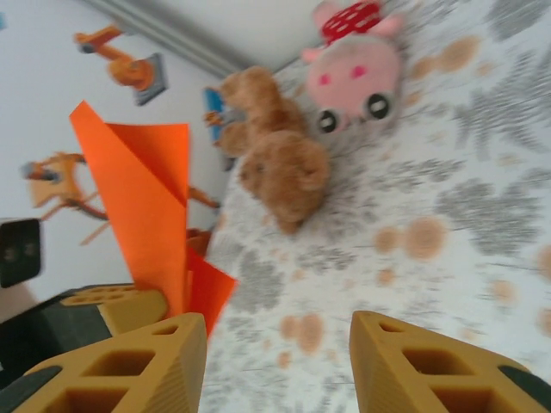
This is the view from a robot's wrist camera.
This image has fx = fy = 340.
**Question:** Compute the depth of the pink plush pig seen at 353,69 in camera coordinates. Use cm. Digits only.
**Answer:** 37.1

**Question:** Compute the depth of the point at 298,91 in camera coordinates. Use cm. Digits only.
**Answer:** 60.9

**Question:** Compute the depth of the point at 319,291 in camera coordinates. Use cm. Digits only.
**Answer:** 40.3

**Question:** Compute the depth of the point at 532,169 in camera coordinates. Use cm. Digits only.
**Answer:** 25.5

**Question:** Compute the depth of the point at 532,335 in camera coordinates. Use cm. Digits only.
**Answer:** 22.3

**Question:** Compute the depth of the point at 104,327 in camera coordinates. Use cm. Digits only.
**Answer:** 20.4

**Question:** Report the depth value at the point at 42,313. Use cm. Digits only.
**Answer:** 20.5

